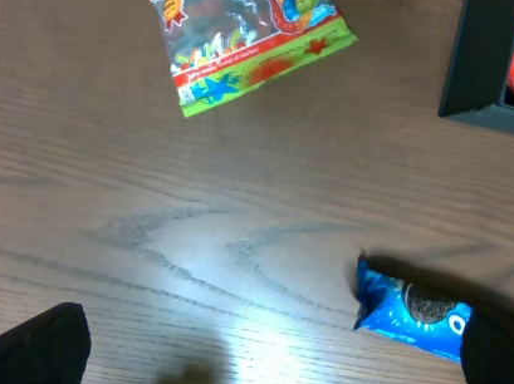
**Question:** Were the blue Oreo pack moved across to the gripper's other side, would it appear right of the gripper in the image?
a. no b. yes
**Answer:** a

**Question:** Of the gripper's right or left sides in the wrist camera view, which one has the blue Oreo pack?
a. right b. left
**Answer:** a

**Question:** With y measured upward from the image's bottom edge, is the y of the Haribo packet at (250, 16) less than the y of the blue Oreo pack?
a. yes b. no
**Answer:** b

